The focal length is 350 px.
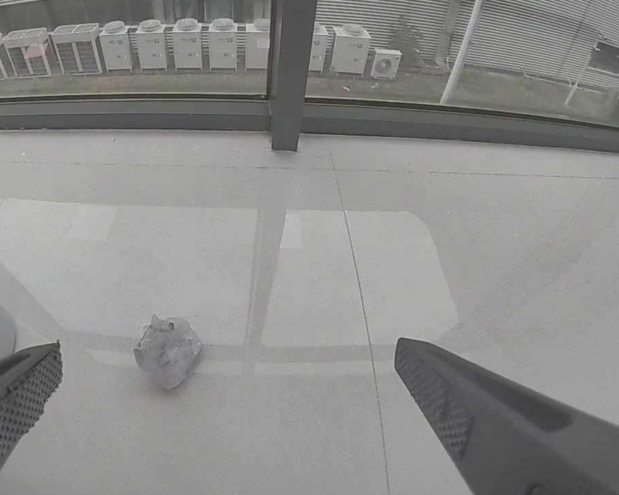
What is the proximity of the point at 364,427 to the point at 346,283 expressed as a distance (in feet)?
0.819

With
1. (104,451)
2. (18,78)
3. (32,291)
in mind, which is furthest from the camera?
(18,78)

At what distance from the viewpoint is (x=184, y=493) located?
0.434m

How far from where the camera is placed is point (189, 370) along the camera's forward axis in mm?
533

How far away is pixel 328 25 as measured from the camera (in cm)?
75.9

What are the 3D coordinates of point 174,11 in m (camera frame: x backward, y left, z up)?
(-0.674, 0.300, 0.551)

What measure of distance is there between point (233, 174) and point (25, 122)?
0.634m

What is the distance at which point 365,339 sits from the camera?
0.615m

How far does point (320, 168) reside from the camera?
83.9 centimetres

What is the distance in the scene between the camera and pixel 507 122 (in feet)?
3.343

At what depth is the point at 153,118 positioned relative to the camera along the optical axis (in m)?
0.811

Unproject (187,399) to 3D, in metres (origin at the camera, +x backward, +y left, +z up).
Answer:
(-0.507, 0.174, -0.235)

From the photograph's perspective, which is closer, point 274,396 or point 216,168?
point 274,396

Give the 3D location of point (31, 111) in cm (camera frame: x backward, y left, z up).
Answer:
(-73.1, 75.8, 35.3)

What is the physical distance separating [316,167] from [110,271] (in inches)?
20.27

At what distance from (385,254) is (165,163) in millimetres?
529

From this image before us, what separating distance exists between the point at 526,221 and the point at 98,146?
3.571ft

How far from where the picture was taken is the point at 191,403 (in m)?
0.505

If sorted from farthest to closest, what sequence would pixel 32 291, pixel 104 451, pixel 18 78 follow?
pixel 18 78 > pixel 32 291 > pixel 104 451

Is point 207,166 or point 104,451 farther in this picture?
point 207,166

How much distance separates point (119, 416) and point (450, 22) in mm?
1096

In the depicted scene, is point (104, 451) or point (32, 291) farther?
point (32, 291)

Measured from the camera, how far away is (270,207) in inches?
29.34
